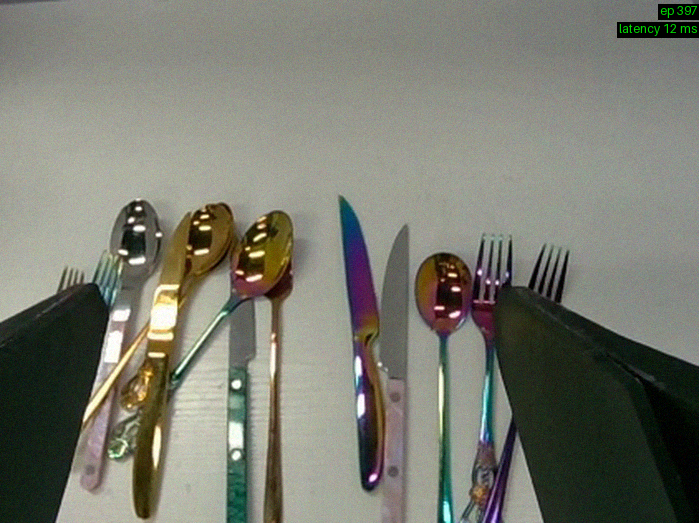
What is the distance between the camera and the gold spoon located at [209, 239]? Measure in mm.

477 mm

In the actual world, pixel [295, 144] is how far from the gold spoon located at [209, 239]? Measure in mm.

117 mm

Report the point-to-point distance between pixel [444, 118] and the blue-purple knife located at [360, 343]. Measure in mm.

207 mm

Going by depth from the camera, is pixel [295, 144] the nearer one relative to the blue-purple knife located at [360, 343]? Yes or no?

no

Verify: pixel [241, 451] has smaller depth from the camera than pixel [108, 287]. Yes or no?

yes

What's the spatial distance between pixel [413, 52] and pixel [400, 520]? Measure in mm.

383 mm

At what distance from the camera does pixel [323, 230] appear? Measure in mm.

499 mm

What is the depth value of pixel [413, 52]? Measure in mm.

576 mm

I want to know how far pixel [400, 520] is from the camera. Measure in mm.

403 mm

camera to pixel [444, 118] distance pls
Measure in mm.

540 mm

